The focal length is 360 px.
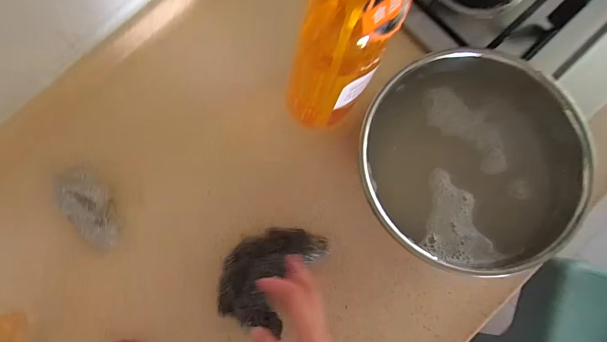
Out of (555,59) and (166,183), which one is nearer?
(166,183)

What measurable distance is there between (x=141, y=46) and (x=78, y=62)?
0.083 metres

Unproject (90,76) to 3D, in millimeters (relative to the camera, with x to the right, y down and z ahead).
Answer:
(-280, -124, 448)

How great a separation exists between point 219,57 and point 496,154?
1.237 ft

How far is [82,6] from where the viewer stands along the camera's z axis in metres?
0.403

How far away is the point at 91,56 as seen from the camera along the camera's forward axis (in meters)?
0.445

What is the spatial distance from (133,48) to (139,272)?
11.79 inches

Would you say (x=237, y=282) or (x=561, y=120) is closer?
(x=237, y=282)

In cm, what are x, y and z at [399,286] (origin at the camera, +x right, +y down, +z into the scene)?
(11.9, 14.6, 46.0)

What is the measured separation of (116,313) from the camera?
1.368 ft

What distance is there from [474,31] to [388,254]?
354 mm

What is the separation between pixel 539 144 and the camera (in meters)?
0.465

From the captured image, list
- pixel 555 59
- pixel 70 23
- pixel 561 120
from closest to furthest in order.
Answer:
pixel 70 23 < pixel 561 120 < pixel 555 59

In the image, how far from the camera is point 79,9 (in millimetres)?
402

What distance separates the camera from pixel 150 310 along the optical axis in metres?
0.426

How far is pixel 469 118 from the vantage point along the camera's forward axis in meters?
0.449

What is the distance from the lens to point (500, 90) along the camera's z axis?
1.597 feet

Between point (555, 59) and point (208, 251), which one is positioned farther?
point (555, 59)

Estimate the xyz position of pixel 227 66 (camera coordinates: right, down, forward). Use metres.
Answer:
(-0.111, -0.148, 0.514)

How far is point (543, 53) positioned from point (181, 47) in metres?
0.510

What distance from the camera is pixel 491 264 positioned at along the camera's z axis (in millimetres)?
409

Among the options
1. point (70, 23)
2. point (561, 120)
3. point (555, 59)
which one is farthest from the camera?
point (555, 59)

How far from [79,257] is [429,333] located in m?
0.446
